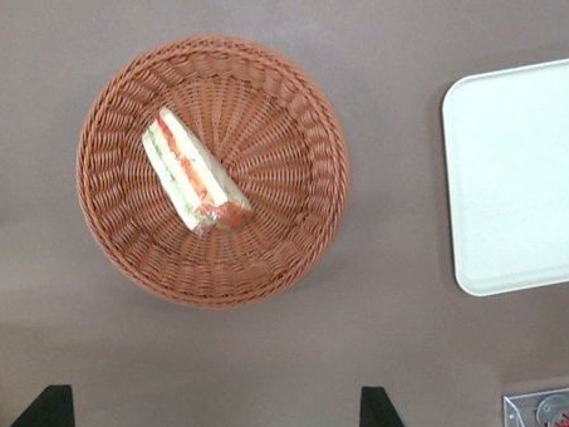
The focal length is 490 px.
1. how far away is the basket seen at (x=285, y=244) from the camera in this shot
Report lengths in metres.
Approximately 0.575 metres.
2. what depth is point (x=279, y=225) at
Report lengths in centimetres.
Approximately 57.9 centimetres.
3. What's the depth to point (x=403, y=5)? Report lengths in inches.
Approximately 21.8 inches.
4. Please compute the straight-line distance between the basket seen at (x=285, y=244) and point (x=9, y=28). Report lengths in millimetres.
Approximately 393 millimetres.
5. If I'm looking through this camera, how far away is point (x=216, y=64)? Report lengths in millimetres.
Approximately 522 millimetres.
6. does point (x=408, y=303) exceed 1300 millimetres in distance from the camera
No.
